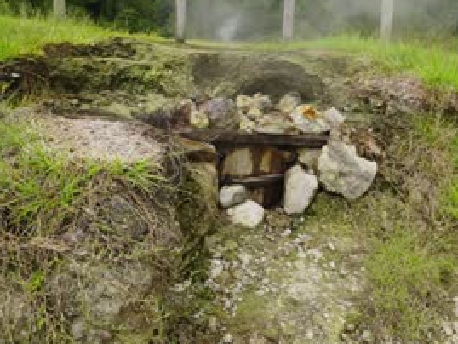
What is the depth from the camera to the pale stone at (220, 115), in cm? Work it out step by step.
Edge pixels: (200, 108), (237, 108)
Real span across the view ≈ 31.2 cm
Apparent span = 237 - 200 = 37 px
Focal length ≈ 420 px
Depth = focal length × real span / apparent span = 420 × 31.2 / 37 = 354.2 cm
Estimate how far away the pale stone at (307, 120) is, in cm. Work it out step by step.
Edge pixels: (292, 121), (327, 121)
Real span across the view ≈ 30.1 cm
Apparent span = 327 - 292 = 35 px
Depth = focal length × real span / apparent span = 420 × 30.1 / 35 = 361.2 cm
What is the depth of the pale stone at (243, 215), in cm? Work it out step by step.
Edge pixels: (226, 212), (265, 212)
Real span across the view ≈ 29.1 cm
Apparent span = 265 - 226 = 39 px
Depth = focal length × real span / apparent span = 420 × 29.1 / 39 = 313.4 cm
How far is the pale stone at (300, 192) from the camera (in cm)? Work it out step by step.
Edge pixels: (297, 163), (297, 214)
Real span across the view ≈ 40.0 cm
Apparent span = 214 - 163 = 51 px
Depth = focal length × real span / apparent span = 420 × 40.0 / 51 = 329.4 cm
